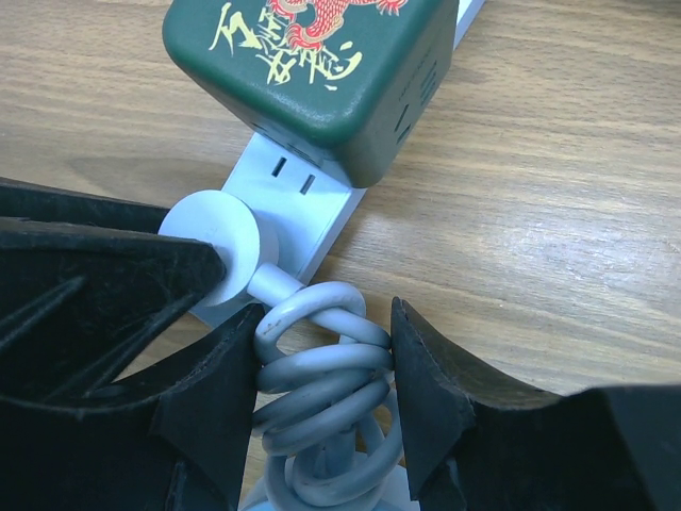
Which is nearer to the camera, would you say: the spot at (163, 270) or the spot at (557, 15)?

the spot at (163, 270)

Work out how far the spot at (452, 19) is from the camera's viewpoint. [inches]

4.4 inches

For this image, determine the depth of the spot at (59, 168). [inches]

8.1 inches

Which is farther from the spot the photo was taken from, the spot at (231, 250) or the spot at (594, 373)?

the spot at (594, 373)

